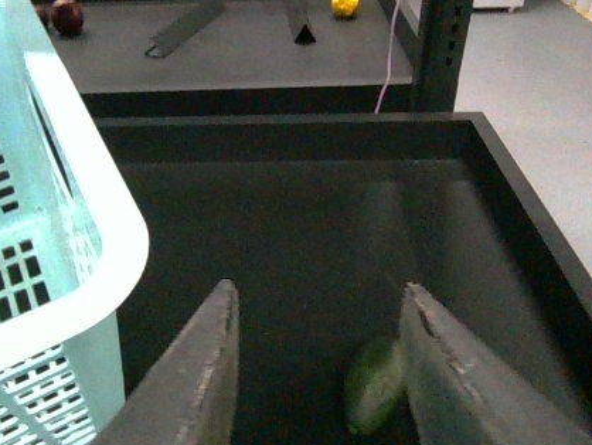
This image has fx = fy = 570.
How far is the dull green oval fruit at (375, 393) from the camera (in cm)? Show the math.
Actual span ≈ 8.2 cm
Endpoints: (375, 339), (375, 431)
Span in pixels = 431 - 339 = 92 px
Distance = focal length × actual span / span in pixels = 570 × 8.2 / 92 = 50.8 cm
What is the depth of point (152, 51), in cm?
123.4
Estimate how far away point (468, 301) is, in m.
0.633
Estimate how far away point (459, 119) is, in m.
0.845
